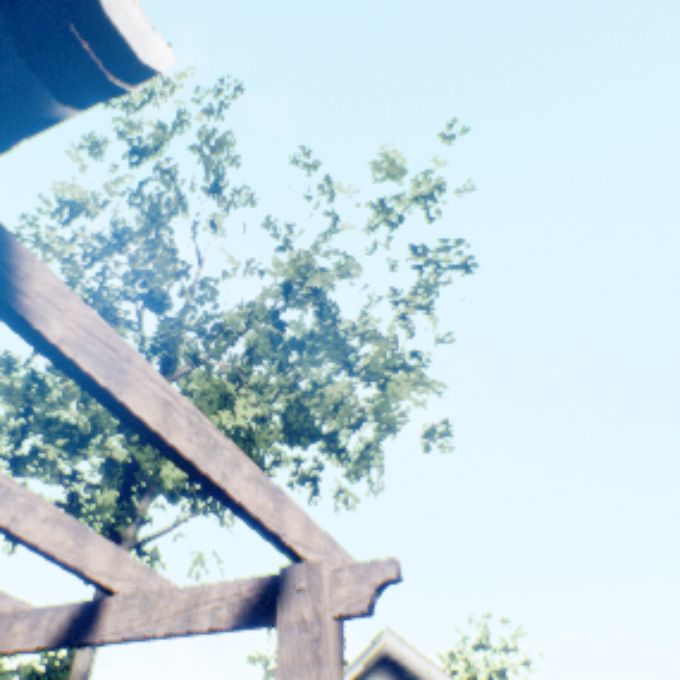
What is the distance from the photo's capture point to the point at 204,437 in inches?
82.7

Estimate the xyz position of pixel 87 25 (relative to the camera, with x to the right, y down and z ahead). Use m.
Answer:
(-0.43, -0.54, 1.23)

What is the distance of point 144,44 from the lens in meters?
1.31

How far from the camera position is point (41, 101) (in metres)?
1.34

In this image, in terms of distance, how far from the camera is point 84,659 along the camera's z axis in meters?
18.6

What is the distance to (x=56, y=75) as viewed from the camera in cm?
130

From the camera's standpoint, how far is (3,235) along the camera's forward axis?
1523 mm

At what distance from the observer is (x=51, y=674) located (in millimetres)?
33111

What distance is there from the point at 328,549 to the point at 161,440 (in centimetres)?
101

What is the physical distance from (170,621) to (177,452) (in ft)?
3.30

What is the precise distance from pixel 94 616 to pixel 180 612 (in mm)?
390

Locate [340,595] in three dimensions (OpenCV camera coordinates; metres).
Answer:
(-0.02, 0.81, 2.49)

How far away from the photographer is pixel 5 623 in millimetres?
2954

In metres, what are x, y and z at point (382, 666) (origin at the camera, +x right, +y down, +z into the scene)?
(1.14, 10.52, 25.48)

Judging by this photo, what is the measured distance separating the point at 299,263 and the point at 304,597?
19.9 m

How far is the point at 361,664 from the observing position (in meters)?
25.2
